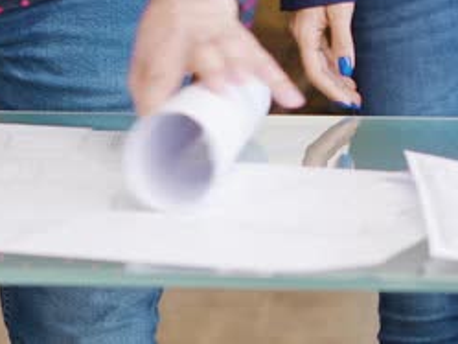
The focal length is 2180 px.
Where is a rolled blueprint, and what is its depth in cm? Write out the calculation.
Location: (192, 144)
Endpoints: (131, 192), (263, 85)
Size in pixels = √((263 − 131)² + (192 − 85)²) = 170 px
Real size ≈ 16.0 cm
Distance = focal length × real size ÷ size in pixels = 2180 × 16.0 ÷ 170 = 205.2 cm
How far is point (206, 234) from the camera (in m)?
1.96
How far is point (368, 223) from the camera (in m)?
1.99
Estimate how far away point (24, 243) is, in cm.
193.2
